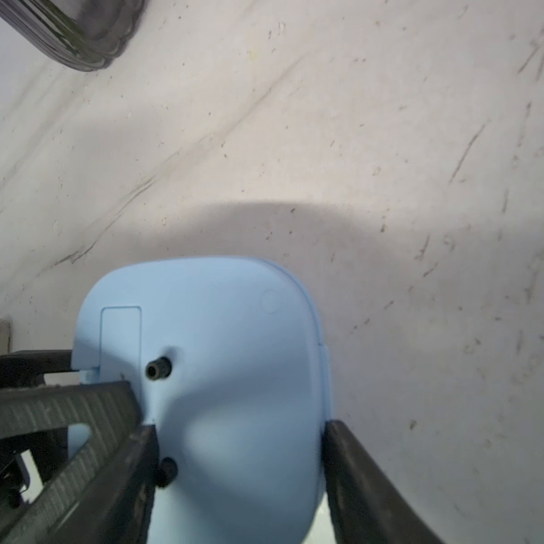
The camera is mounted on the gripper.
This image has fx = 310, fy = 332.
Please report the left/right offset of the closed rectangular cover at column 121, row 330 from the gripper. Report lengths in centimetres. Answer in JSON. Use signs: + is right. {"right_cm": -4.2}
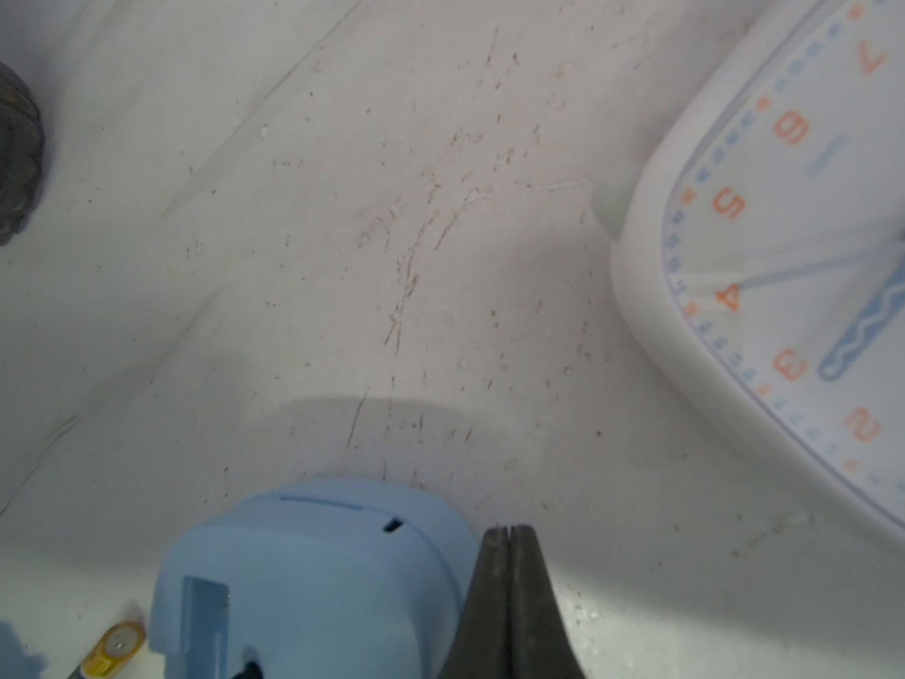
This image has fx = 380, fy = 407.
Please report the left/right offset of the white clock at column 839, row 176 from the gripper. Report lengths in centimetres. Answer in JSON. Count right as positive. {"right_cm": 6.0}
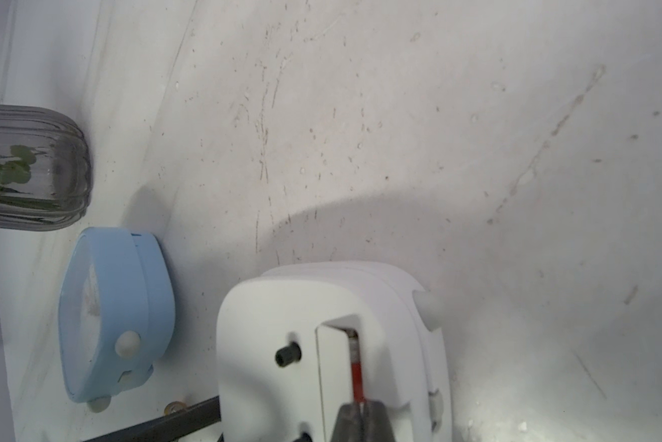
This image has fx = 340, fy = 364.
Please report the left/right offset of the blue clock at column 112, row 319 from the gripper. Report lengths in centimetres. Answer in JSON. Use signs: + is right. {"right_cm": -14.0}
